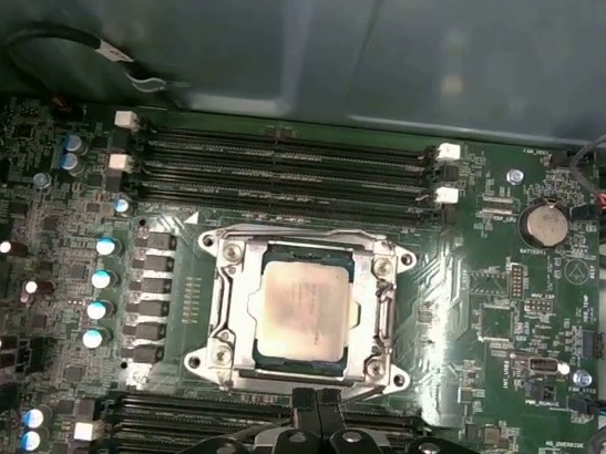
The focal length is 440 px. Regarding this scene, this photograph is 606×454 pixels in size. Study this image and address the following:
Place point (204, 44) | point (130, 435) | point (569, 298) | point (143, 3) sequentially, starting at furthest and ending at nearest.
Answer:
point (569, 298) > point (130, 435) > point (204, 44) > point (143, 3)

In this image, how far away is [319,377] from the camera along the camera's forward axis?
0.636ft

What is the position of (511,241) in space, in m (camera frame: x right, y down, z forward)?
(0.101, 0.007, 0.216)

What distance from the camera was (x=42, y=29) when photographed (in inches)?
6.03

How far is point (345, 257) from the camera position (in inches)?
8.05

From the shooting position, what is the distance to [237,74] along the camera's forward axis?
187 mm

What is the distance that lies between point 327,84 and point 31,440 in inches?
7.70

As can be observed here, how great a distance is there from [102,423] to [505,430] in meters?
0.18

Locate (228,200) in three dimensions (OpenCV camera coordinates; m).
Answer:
(-0.035, -0.012, 0.207)

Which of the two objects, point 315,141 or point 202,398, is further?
point 315,141

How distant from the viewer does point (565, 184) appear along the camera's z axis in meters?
0.22

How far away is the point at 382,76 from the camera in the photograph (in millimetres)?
175

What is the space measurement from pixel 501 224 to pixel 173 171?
16.0 cm

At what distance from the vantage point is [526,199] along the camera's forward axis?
8.68 inches

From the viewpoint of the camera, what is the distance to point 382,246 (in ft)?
0.68

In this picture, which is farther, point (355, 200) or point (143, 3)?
point (355, 200)

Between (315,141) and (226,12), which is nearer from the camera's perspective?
(226,12)

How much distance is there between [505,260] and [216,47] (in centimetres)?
16.3

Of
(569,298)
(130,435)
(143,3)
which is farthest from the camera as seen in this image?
(569,298)

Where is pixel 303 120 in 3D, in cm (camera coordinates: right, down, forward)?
(0.0, -5.3, 21.9)

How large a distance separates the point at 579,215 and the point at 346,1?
16.1 cm

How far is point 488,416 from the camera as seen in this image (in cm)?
20.3

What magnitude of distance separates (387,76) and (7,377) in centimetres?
20.9
